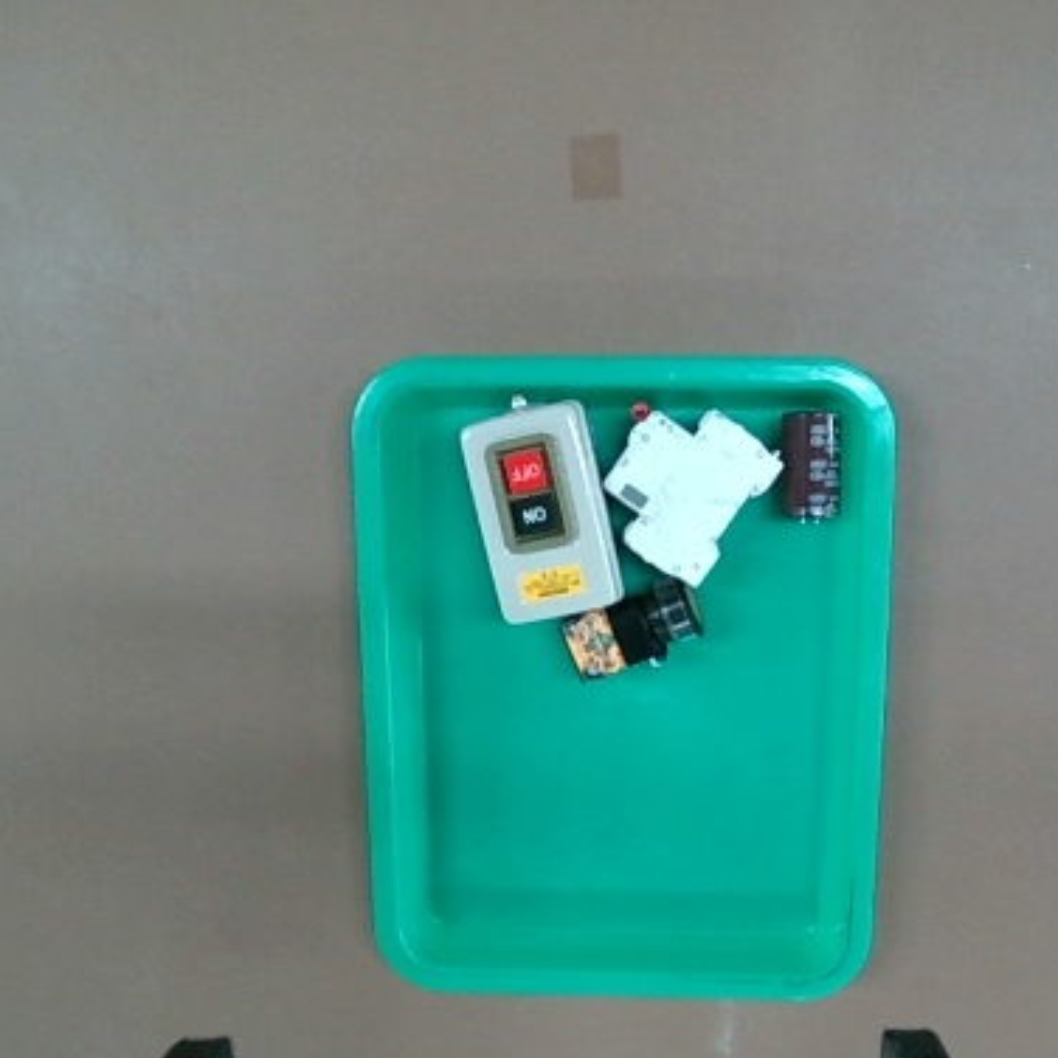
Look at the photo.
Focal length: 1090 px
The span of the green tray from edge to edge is twenty-six centimetres.
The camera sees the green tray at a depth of fifty-nine centimetres.
